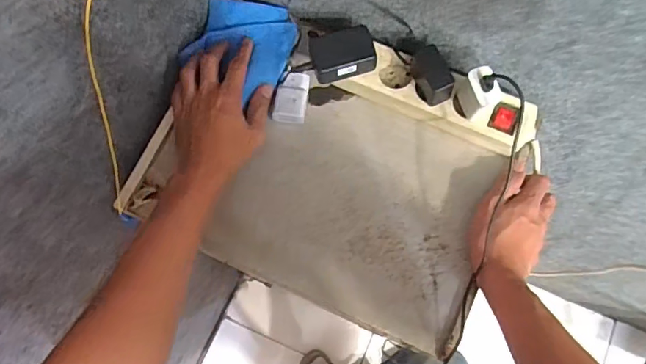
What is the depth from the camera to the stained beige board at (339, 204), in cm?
56.3
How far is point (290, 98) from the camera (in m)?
0.575
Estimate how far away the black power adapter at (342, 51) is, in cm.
54.8
